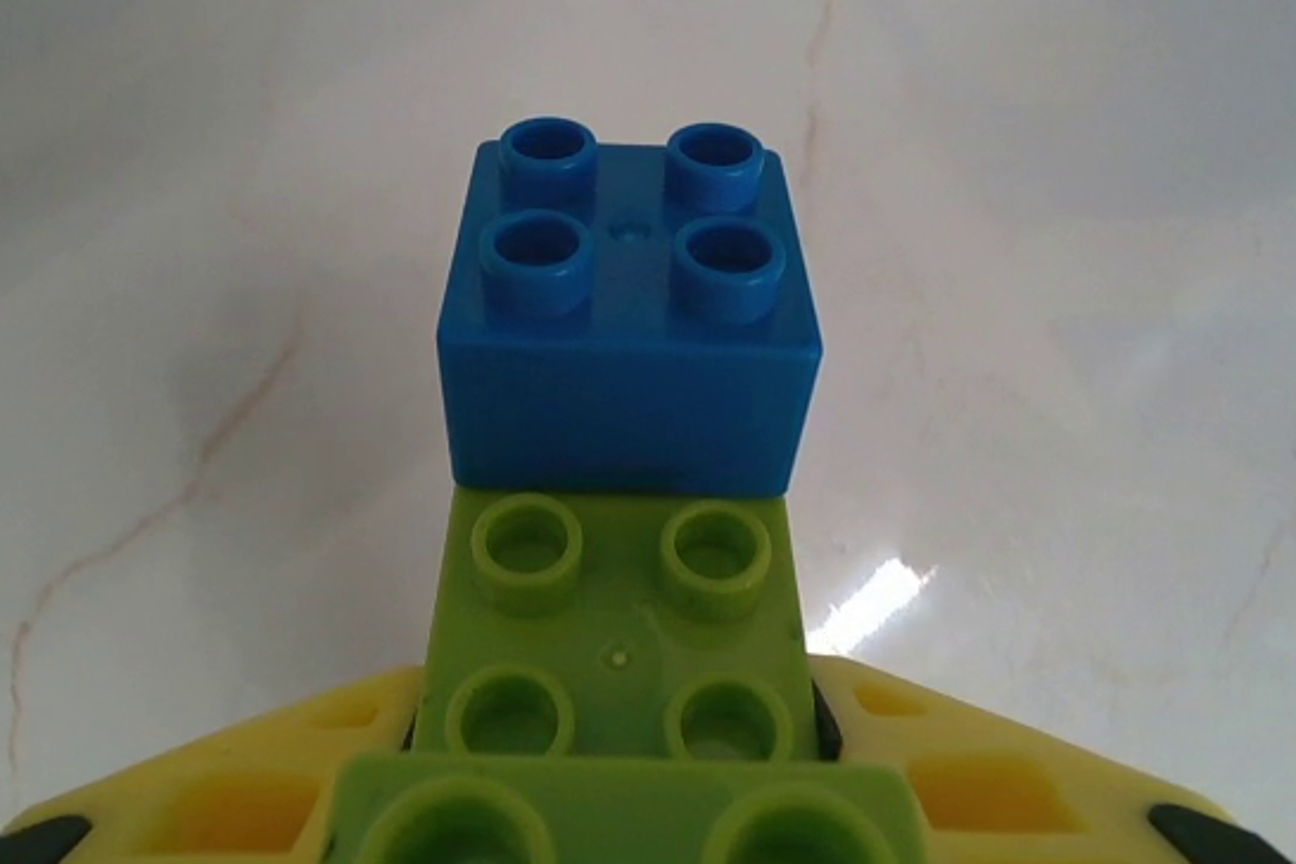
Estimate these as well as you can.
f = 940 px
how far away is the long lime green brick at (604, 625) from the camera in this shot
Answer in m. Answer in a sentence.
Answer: Relative to the camera, the long lime green brick at (604, 625) sits at a depth of 0.075 metres.
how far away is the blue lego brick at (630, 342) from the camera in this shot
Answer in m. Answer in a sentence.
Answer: Relative to the camera, the blue lego brick at (630, 342) sits at a depth of 0.075 metres.
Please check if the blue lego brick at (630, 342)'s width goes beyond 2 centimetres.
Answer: Yes
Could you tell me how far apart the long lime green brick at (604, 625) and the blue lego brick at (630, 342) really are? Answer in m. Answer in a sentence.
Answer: The vector from the long lime green brick at (604, 625) to the blue lego brick at (630, 342) has a length of 0.023 metres.
